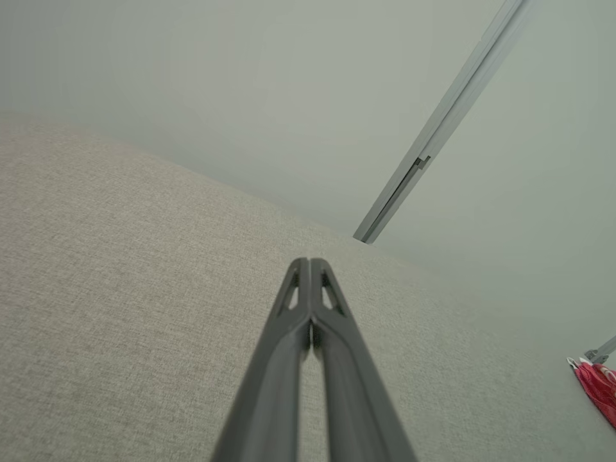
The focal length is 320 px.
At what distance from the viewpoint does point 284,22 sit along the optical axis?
43.2 cm

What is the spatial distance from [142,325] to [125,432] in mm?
64

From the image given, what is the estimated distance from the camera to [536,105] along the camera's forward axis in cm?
48.2

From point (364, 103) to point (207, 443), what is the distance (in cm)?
46.2

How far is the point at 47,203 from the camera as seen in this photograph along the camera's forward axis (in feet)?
0.846

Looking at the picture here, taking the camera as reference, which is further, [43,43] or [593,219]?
[593,219]

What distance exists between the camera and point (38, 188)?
269mm

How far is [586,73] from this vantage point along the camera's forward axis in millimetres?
454

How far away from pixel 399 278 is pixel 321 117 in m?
0.276

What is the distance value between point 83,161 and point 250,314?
25.0cm

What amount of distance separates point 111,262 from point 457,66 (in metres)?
0.503

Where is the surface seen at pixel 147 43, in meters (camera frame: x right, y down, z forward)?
(-0.236, -0.276, 0.456)

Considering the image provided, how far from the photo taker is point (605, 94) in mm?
470

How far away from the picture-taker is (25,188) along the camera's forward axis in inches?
10.32

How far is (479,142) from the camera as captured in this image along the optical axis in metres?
0.537

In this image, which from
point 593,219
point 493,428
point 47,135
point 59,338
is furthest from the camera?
point 593,219

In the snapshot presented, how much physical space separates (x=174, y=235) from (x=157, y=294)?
74 millimetres

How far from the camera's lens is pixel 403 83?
46.4 centimetres

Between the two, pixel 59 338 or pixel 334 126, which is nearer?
pixel 59 338

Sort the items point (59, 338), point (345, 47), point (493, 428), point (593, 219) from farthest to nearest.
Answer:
point (593, 219) → point (345, 47) → point (493, 428) → point (59, 338)

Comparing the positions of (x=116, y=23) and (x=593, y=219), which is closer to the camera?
(x=116, y=23)

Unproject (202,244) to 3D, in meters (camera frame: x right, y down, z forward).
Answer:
(-0.098, 0.013, 0.297)

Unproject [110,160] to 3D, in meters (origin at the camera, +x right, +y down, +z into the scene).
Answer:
(-0.224, -0.080, 0.358)
